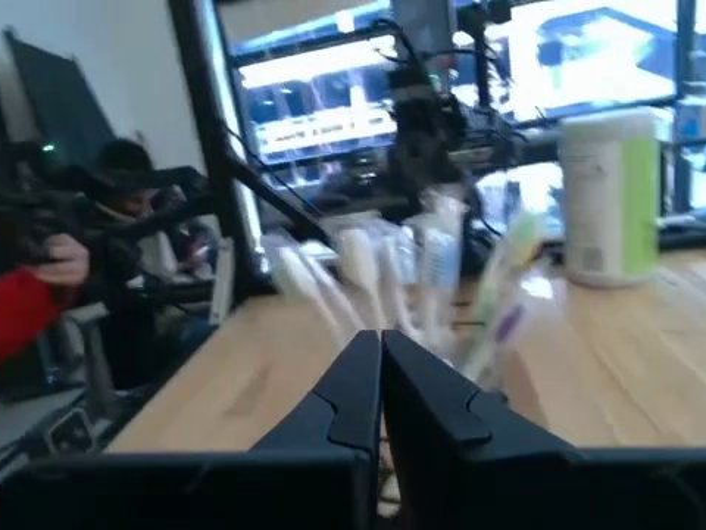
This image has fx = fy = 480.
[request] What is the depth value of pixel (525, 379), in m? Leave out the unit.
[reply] 0.434
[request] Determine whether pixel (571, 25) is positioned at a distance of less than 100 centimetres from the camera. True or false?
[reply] False.
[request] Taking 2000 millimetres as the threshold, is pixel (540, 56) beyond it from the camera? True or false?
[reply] True.
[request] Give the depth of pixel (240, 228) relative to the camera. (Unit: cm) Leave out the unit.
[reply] 78.7
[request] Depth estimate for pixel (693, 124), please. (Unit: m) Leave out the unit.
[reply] 2.170
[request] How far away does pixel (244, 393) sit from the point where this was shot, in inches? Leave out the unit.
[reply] 19.1
